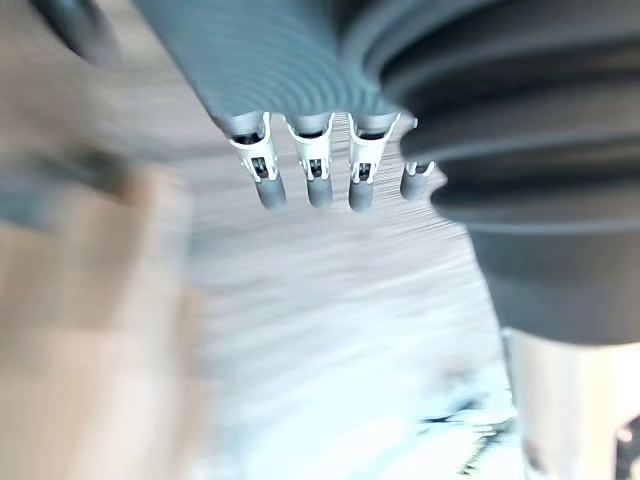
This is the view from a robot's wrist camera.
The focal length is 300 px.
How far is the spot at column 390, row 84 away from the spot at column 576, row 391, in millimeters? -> Approximately 138 mm
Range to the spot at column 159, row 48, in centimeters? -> Approximately 47.5 cm
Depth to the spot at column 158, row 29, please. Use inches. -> Approximately 3.1 in
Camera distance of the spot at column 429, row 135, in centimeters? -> Approximately 7.5 cm
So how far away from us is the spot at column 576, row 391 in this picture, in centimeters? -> Approximately 12.2 cm
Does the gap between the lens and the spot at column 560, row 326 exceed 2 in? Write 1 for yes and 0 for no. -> 1
